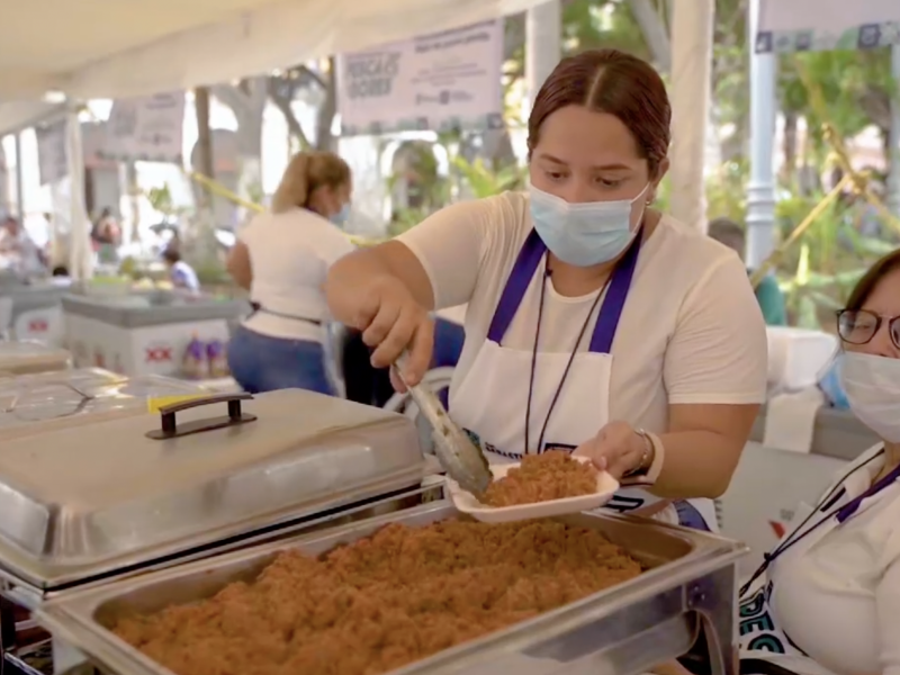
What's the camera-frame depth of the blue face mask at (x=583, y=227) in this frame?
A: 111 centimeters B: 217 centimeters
B: 217 centimeters
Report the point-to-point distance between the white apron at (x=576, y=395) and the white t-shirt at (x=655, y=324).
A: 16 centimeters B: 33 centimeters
A: 16 centimeters
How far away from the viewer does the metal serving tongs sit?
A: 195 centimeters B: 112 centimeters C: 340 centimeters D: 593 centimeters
A: 195 centimeters
